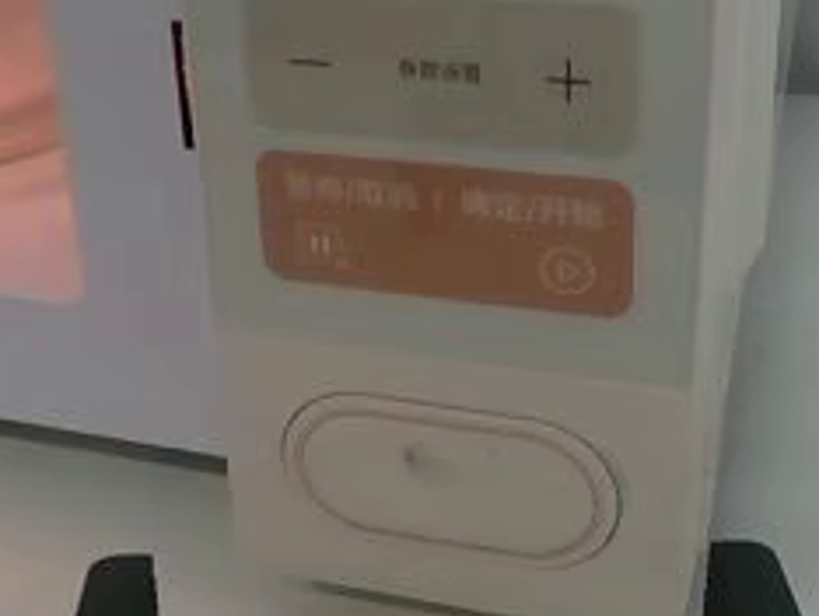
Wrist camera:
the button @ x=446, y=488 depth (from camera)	0.23m
